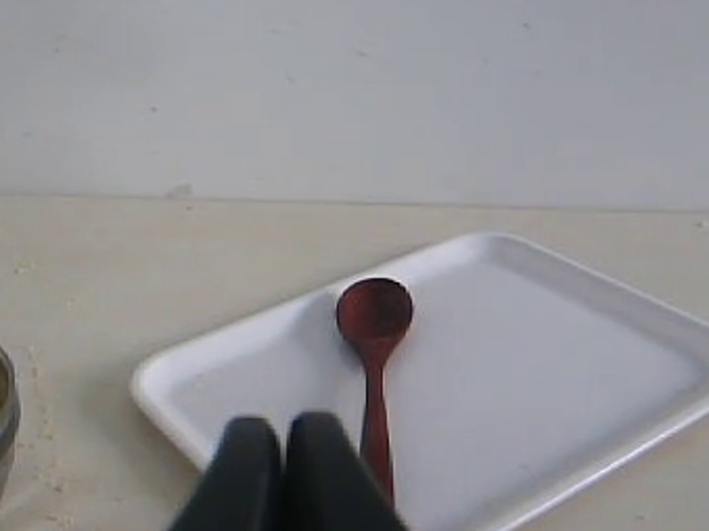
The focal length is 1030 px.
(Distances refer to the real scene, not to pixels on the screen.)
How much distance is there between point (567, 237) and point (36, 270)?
330 millimetres

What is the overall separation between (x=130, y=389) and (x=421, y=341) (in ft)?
0.498

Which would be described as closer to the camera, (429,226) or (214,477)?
(214,477)

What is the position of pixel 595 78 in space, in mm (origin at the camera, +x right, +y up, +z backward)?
(147, 115, -640)

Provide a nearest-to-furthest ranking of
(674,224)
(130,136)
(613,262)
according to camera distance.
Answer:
(613,262)
(674,224)
(130,136)

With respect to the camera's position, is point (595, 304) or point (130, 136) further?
point (130, 136)

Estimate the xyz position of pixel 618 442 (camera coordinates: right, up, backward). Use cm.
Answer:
(11.5, -7.7, -46.9)

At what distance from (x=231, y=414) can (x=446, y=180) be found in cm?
26.4

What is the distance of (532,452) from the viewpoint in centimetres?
46.6

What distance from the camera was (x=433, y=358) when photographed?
20.93 inches

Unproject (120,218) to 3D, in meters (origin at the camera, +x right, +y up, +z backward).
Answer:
(-0.160, 0.032, -0.696)

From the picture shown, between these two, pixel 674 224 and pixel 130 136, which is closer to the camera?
pixel 674 224

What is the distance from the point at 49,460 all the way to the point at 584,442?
241mm

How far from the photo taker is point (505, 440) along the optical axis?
0.474 m

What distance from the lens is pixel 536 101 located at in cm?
65.2

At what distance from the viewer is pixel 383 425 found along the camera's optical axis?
18.80 inches

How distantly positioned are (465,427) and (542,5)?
276mm

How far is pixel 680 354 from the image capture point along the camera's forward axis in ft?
1.739

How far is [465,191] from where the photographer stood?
69.1 cm

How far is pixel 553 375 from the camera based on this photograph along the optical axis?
0.517m

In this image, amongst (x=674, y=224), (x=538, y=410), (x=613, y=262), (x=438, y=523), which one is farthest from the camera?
(x=674, y=224)

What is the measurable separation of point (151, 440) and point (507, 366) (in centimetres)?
17.9

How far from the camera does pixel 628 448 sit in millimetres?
456
